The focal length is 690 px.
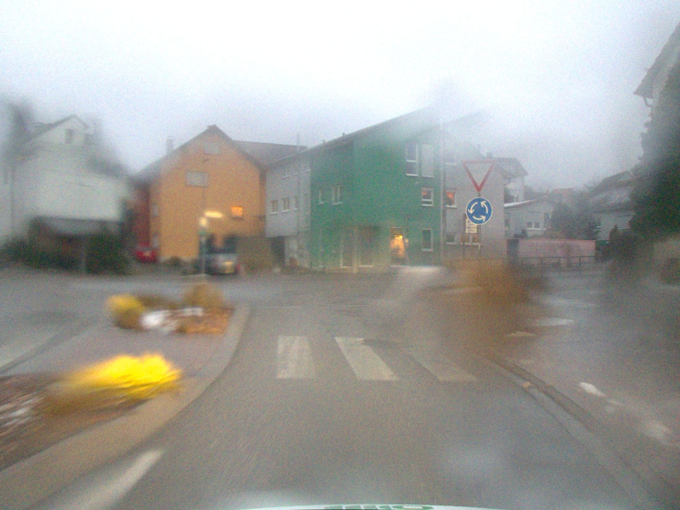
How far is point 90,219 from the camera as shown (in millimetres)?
42369

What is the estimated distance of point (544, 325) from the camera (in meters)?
12.7

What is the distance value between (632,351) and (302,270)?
36.0 meters

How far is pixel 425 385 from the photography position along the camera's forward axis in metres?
7.98

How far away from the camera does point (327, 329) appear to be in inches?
538

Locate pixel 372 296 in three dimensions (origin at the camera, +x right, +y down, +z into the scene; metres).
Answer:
(1.11, 1.37, 23.67)

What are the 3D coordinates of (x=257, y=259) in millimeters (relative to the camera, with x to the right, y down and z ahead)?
(-5535, 313, 46248)

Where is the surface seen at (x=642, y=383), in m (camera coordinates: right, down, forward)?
(3.45, 1.39, 7.83)

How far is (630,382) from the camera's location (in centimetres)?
790

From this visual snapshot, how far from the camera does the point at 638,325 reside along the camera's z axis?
13.4m

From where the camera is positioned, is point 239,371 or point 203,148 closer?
point 239,371

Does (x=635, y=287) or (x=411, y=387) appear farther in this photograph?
(x=635, y=287)

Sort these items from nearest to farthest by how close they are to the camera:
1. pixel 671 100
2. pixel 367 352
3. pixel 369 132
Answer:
pixel 367 352 → pixel 671 100 → pixel 369 132

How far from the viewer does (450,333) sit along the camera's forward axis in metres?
13.3

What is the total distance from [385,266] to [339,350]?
33.6m

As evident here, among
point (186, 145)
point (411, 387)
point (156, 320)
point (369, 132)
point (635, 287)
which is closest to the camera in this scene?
point (411, 387)

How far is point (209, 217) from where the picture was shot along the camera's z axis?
3838 cm

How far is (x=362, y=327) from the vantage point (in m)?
13.8

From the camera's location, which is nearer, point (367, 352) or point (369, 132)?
point (367, 352)

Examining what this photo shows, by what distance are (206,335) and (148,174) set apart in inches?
2035

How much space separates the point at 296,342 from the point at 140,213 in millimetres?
52577

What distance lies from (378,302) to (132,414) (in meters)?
15.3

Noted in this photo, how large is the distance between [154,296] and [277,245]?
107 feet
